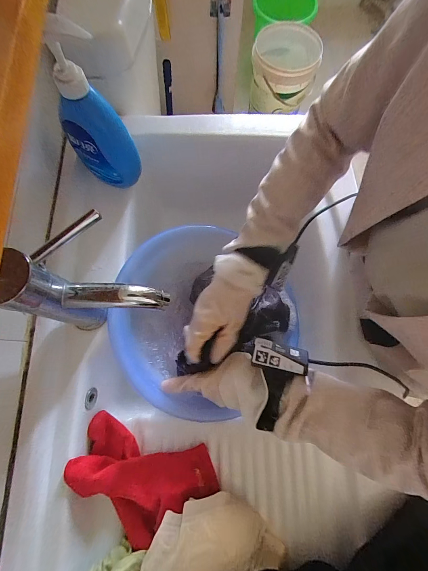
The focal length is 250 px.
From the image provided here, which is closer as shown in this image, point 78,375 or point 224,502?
point 224,502

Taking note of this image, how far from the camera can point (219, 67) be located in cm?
127.2

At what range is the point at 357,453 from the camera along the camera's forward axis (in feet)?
0.84

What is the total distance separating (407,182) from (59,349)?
0.43m

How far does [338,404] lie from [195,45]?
1373 millimetres

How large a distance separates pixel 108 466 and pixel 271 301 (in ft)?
1.14

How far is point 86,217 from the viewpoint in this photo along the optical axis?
8.91 inches

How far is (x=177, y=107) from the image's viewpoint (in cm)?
131.0

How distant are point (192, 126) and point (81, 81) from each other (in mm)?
225

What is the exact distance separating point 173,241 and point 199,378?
0.24 meters

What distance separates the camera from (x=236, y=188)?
1.839 ft

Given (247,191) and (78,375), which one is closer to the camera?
(78,375)

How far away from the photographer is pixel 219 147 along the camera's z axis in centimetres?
47.1

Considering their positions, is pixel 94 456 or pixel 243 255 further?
pixel 94 456

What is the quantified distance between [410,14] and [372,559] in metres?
0.54

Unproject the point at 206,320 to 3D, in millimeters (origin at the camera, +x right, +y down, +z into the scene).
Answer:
(-9, 47, 338)

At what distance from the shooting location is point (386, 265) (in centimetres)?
23.1

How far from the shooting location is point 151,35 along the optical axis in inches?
26.73

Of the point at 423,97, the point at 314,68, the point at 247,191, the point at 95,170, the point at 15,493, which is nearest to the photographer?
the point at 423,97

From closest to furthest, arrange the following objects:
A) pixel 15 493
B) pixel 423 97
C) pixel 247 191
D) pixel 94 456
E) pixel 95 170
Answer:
pixel 423 97, pixel 15 493, pixel 94 456, pixel 95 170, pixel 247 191

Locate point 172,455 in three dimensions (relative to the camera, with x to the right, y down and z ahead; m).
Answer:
(-0.062, 0.256, 0.383)

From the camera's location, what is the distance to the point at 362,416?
0.26 meters

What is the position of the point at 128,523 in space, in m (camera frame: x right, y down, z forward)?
(-0.123, 0.343, 0.366)
